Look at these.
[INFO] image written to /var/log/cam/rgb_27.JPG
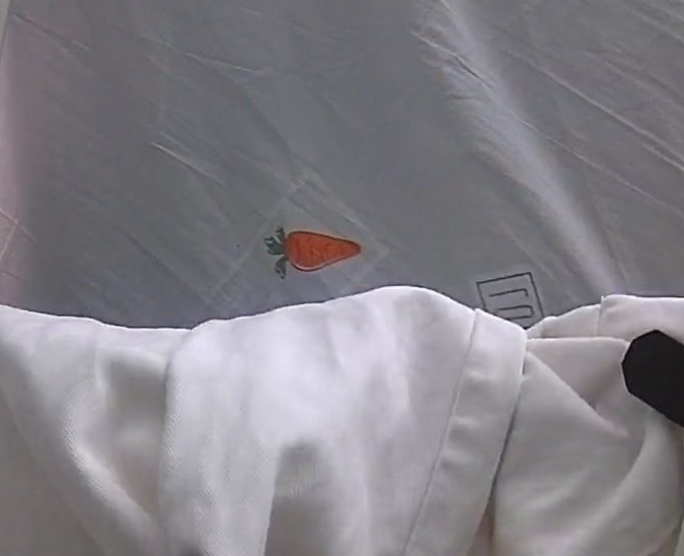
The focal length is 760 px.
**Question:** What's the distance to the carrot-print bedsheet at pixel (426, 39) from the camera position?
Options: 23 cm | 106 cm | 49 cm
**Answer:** 49 cm

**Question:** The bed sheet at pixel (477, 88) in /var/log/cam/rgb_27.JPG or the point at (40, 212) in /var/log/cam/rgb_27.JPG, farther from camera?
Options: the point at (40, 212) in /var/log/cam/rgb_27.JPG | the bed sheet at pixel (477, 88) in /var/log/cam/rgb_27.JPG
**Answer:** the point at (40, 212) in /var/log/cam/rgb_27.JPG

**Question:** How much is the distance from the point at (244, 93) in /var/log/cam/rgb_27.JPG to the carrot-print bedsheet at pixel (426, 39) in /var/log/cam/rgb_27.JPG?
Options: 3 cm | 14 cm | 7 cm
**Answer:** 14 cm

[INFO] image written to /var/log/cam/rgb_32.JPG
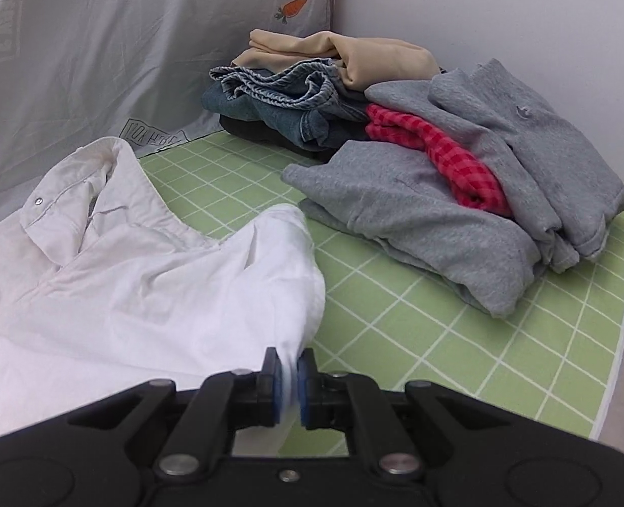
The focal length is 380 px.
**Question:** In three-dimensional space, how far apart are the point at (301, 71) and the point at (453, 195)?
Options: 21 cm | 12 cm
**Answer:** 21 cm

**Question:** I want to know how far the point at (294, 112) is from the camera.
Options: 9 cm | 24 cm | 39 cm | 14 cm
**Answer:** 39 cm

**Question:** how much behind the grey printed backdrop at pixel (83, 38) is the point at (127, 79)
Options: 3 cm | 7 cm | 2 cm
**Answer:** 7 cm

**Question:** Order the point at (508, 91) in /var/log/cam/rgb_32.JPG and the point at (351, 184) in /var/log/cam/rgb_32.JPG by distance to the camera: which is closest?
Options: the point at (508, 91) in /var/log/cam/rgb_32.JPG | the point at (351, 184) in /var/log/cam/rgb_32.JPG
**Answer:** the point at (351, 184) in /var/log/cam/rgb_32.JPG

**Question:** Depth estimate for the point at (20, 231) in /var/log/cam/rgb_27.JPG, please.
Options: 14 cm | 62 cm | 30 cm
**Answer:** 62 cm

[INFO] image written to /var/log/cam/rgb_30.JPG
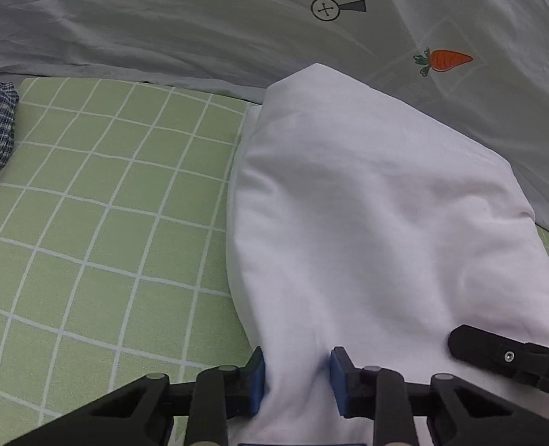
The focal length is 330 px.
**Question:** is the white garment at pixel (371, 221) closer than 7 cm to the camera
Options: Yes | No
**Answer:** No

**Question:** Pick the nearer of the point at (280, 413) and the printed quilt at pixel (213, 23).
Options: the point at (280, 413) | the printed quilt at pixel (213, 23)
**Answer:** the point at (280, 413)

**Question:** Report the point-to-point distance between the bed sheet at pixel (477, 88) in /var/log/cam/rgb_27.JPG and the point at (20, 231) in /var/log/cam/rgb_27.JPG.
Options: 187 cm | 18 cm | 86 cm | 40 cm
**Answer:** 40 cm

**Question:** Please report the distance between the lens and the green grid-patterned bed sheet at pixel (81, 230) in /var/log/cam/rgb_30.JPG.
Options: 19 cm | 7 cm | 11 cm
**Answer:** 19 cm

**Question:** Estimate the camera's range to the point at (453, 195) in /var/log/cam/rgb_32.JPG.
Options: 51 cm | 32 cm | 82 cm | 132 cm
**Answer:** 32 cm

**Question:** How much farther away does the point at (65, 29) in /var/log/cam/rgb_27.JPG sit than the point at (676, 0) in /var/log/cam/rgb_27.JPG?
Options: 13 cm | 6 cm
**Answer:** 13 cm

